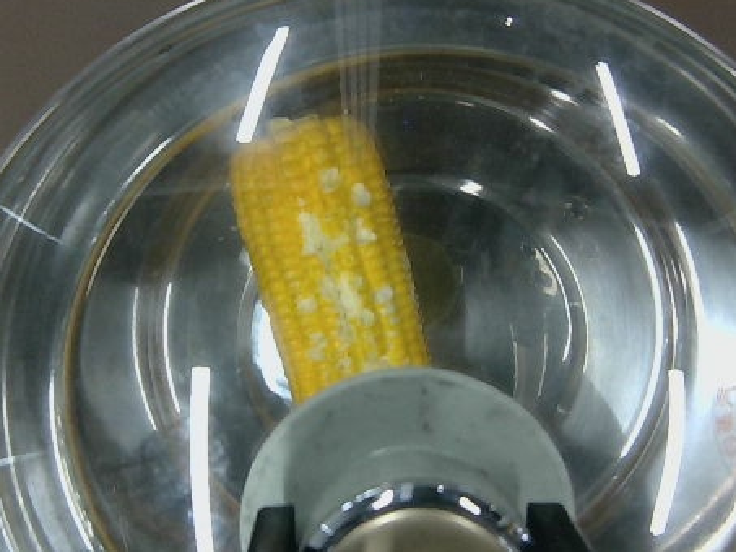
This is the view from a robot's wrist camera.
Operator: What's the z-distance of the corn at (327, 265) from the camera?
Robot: The camera is 23.5 cm from the corn at (327, 265).
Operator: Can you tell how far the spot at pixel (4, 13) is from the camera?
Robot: The spot at pixel (4, 13) sits about 31.0 cm away.
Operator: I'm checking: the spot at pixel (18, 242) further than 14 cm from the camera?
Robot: yes
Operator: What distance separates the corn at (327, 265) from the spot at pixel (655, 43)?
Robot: Estimated: 11.2 cm.
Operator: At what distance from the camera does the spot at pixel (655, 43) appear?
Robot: Roughly 18.3 cm.
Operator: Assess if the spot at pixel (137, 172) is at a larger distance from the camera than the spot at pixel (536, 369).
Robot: no
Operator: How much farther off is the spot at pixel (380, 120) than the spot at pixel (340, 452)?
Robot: Roughly 8.4 cm farther from the camera.
